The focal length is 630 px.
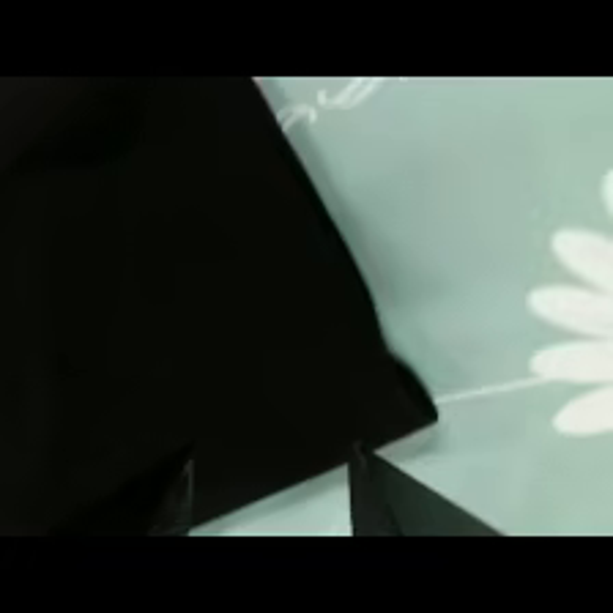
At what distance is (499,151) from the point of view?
0.205 metres

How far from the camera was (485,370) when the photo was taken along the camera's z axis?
22.3cm

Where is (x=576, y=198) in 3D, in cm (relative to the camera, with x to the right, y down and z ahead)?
(9.7, -4.4, 19.7)

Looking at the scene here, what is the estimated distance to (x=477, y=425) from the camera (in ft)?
0.753

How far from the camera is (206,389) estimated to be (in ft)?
0.862

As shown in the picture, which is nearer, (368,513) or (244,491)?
(368,513)

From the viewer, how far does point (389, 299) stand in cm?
23.5

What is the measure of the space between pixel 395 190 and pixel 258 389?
0.095 metres

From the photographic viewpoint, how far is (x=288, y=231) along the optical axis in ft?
0.781

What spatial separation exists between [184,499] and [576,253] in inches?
5.65

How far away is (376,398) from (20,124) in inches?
6.97

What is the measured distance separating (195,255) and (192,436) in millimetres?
79

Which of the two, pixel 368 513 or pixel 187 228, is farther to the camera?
pixel 187 228

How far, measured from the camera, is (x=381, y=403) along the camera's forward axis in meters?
0.241

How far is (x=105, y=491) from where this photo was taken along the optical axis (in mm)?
289

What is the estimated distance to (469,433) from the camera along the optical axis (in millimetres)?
232

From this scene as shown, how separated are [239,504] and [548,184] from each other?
177 mm

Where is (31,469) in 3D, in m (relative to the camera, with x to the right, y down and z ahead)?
(-0.109, 0.060, 0.291)

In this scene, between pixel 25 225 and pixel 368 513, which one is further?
pixel 25 225

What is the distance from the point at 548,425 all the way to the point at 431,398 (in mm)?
41

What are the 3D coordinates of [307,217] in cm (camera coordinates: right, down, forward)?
(1.6, -4.6, 23.5)
